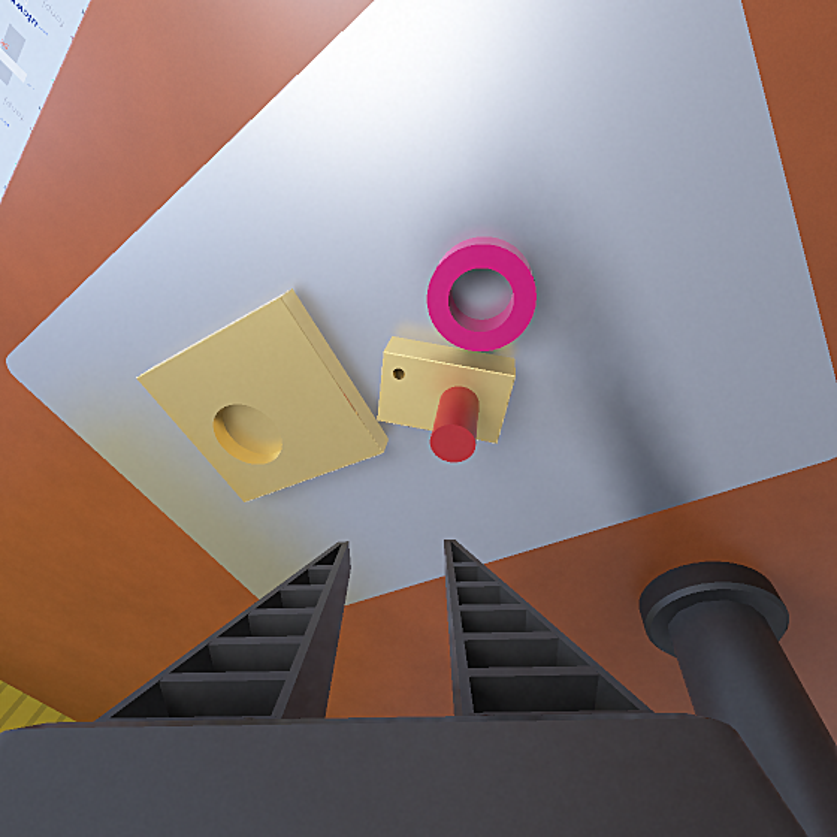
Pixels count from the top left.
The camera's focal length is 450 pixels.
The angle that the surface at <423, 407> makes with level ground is 0 degrees.
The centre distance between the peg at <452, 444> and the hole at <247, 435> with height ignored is 14.2 cm.
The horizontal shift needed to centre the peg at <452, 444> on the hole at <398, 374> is 3.7 cm.
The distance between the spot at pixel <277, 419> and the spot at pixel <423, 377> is 10.2 cm.
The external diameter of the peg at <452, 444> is 2.2 cm.
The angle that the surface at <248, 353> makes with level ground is 0 degrees.
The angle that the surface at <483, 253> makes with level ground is 1 degree.
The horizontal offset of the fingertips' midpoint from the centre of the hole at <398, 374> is 2.3 cm.
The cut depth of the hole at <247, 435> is 1.2 cm.
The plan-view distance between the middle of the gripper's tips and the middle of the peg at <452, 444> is 1.7 cm.
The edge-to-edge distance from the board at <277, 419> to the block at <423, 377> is 1.2 cm.
